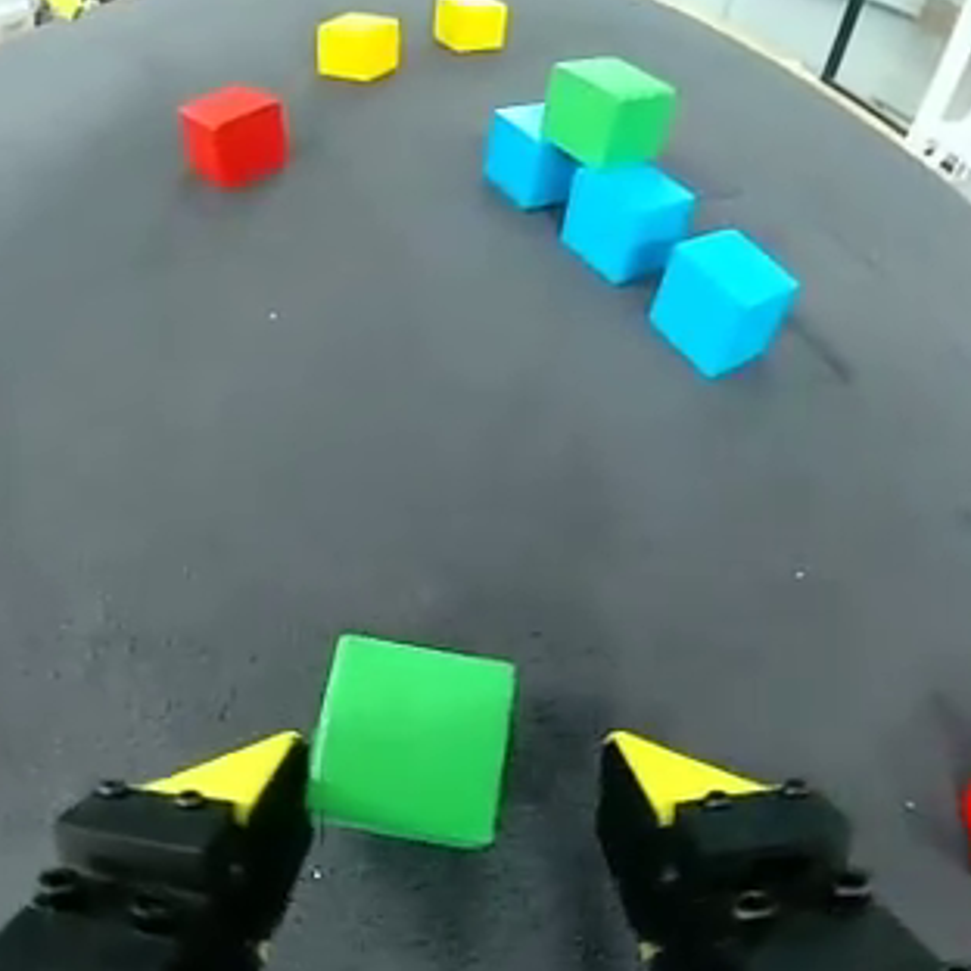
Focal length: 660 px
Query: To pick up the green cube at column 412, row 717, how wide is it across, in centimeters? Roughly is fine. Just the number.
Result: 3
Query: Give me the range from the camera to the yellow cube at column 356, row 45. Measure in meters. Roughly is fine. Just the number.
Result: 0.26
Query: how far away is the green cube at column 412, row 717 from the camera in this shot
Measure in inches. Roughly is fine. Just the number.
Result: 4
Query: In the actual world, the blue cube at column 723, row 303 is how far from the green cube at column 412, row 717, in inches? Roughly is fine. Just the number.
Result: 5
